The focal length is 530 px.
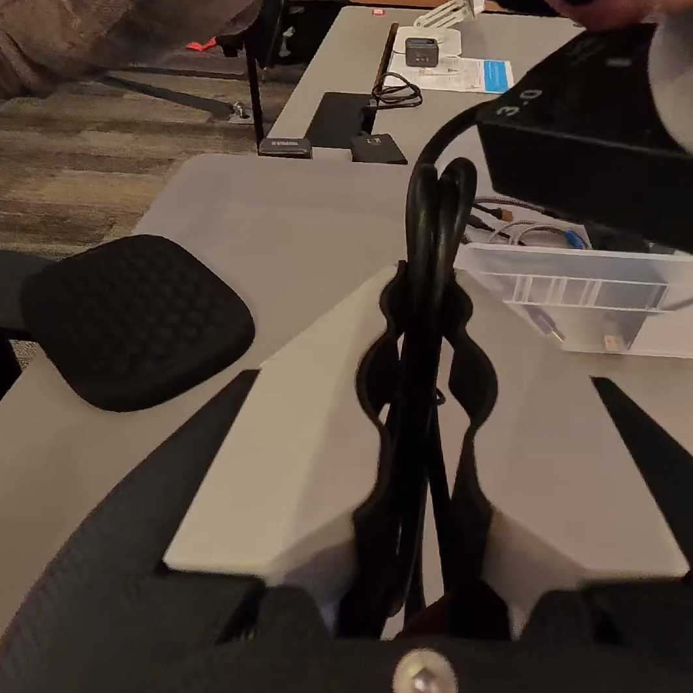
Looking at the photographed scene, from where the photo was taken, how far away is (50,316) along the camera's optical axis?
42.3cm

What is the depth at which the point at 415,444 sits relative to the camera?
13.1cm

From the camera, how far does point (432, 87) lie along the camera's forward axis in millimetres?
1088

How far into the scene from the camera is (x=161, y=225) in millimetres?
530

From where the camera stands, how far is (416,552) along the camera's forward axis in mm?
131

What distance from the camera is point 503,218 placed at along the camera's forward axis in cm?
49.3

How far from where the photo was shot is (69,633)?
64 mm

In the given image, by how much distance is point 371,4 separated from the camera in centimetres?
154.8

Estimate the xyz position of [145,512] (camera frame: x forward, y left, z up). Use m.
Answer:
(0.076, 0.025, -0.022)

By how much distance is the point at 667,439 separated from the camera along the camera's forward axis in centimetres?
7.6
